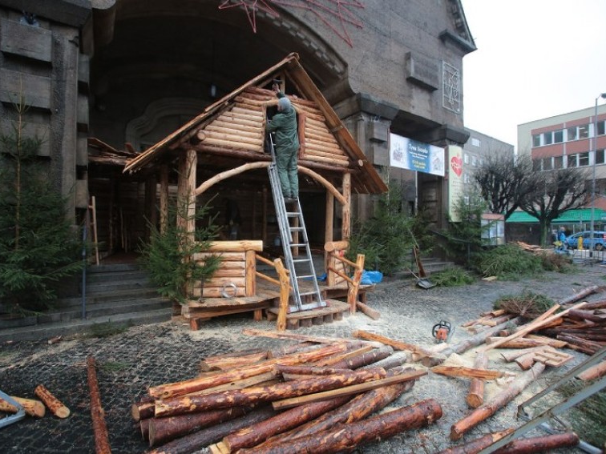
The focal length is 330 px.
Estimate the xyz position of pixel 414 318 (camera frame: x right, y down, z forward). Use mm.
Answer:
(2448, 2005, 7313)

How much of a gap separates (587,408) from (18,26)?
10371 millimetres

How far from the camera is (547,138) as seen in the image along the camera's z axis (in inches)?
1691

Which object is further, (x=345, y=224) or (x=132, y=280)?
(x=345, y=224)

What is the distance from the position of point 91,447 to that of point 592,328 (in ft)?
25.0

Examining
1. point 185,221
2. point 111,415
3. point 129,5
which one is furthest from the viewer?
point 129,5

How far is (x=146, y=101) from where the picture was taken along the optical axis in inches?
474

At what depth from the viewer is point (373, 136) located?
11.6 meters

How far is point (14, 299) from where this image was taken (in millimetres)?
5590

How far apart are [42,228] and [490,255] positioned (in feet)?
47.6

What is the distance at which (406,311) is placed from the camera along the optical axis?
7.86 meters

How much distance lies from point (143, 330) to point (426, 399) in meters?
4.83

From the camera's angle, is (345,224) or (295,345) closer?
(295,345)

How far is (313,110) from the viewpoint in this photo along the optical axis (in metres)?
8.11

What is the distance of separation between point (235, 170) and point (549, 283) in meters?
11.9

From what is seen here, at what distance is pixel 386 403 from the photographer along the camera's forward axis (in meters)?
3.53

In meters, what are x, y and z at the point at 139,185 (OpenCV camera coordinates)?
(-5.71, -1.45, 11.48)

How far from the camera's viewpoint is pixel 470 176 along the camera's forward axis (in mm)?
26515

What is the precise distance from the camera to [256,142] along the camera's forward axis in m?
7.23

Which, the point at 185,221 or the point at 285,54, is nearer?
the point at 185,221

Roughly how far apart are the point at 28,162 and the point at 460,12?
1731cm

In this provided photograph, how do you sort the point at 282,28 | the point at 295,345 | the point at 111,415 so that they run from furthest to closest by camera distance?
the point at 282,28 → the point at 295,345 → the point at 111,415

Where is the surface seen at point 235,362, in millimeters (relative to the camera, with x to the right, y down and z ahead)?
(-841, 1677, 4099)
